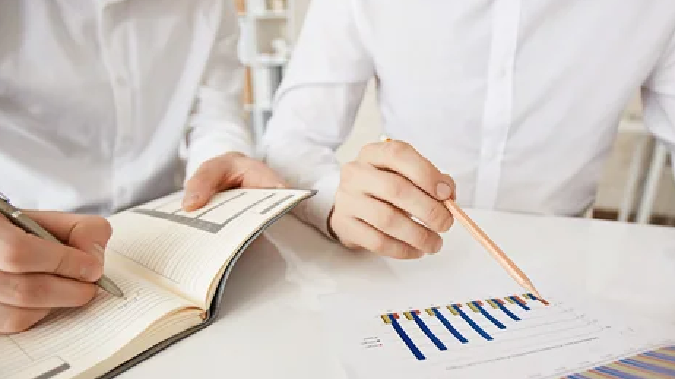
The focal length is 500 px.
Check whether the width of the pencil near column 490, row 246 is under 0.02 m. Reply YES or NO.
YES
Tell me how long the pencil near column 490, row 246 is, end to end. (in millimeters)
162 mm
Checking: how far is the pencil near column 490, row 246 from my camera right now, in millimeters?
349 mm
